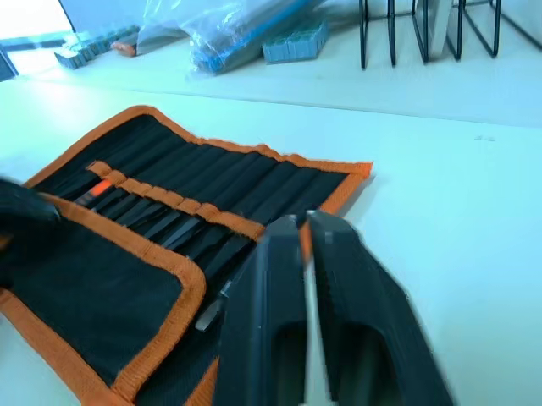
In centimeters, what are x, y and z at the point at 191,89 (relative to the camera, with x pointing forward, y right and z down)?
(39.4, -9.4, -13.1)

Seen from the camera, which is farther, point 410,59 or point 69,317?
point 410,59

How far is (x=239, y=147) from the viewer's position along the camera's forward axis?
0.247m

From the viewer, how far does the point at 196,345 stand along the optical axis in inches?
5.19

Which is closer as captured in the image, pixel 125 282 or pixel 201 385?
pixel 201 385

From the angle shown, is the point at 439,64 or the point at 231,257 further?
the point at 439,64

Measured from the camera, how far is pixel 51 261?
7.45 inches

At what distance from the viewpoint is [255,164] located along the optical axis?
222 millimetres

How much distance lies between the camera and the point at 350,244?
0.076m

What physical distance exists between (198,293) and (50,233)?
11.7 cm

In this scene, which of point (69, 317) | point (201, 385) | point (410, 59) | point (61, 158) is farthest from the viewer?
point (410, 59)

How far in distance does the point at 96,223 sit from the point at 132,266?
0.166 feet

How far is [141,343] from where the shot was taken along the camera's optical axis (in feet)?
0.444

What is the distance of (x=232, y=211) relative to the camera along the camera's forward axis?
0.188 meters

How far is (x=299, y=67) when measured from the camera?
1.256ft

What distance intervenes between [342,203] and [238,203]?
5.9 cm

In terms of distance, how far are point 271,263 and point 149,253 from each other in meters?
0.122

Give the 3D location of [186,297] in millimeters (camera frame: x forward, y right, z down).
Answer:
(146, -37, 43)

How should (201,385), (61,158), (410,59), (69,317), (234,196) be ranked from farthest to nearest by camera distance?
1. (410,59)
2. (61,158)
3. (234,196)
4. (69,317)
5. (201,385)

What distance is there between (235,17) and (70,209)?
1.123 ft

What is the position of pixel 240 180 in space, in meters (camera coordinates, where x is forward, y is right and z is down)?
(0.211, -0.020, -0.012)

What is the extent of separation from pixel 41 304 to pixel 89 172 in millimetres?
109

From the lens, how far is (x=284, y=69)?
385 millimetres
